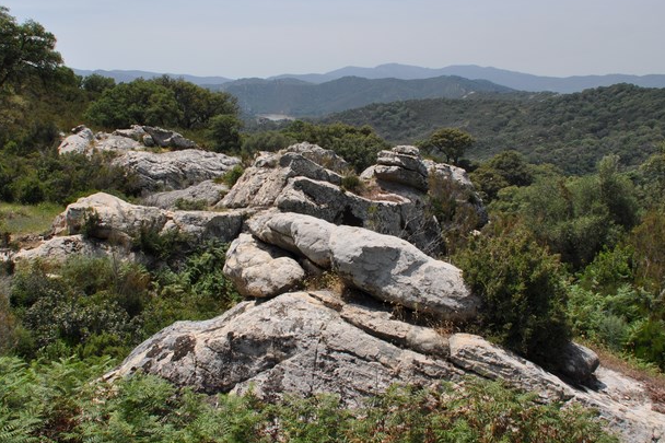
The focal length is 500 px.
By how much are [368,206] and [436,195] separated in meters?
3.27

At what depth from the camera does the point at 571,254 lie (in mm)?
17471

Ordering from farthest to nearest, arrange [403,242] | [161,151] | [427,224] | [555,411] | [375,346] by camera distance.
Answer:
[161,151]
[427,224]
[403,242]
[375,346]
[555,411]

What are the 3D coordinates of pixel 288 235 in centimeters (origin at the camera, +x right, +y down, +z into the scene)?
(-79, 25, 891)

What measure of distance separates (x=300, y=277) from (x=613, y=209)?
15511mm

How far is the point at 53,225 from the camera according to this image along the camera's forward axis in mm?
13251

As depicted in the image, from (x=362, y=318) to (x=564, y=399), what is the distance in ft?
8.45

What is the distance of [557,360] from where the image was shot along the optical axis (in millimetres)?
6792

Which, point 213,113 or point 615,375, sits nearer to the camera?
point 615,375

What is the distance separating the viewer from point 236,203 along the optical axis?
15111mm

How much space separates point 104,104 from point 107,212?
24.5 meters

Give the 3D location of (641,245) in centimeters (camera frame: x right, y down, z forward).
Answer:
(886, 67, 1467)

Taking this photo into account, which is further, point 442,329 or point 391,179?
point 391,179

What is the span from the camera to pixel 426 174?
16.7m

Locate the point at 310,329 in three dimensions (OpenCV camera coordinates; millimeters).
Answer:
(-298, 1411, 6612)

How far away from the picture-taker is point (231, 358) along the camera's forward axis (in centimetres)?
645

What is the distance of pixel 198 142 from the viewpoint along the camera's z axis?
32.6m

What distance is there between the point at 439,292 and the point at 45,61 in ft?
95.9

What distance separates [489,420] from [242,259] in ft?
17.3

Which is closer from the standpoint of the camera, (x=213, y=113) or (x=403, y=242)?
(x=403, y=242)

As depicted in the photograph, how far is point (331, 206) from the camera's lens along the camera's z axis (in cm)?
1329

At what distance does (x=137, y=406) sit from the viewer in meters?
5.14

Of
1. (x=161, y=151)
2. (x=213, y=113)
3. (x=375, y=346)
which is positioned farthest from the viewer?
(x=213, y=113)
